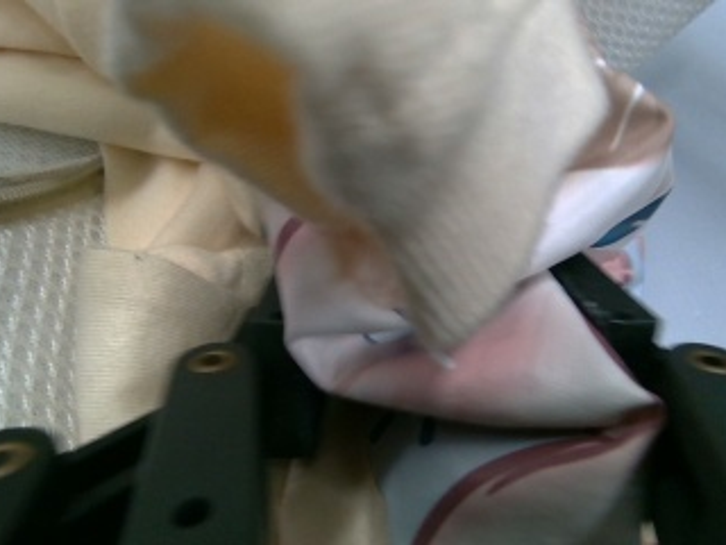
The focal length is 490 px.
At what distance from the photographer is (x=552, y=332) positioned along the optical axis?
2.76 inches

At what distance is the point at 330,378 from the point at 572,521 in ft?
0.126

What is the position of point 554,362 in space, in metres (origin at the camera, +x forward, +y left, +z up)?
(0.068, -0.027, -0.012)

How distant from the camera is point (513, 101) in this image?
0.211ft

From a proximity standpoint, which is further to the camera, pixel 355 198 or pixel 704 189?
pixel 704 189

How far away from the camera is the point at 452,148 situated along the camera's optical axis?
0.063 meters

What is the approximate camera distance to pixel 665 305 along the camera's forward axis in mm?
162

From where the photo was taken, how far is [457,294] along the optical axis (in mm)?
68

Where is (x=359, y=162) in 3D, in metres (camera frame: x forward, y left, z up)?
(0.063, 0.000, 0.014)

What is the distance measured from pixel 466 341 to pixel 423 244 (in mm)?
16

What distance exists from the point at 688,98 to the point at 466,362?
0.213 metres

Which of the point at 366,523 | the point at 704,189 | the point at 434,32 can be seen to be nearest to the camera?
the point at 434,32

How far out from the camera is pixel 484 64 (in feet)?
0.204

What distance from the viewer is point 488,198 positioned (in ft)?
0.215

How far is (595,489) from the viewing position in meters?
0.063

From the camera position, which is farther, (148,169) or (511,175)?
(148,169)

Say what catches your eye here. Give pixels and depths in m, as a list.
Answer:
- garment (409, 171): 0.063 m
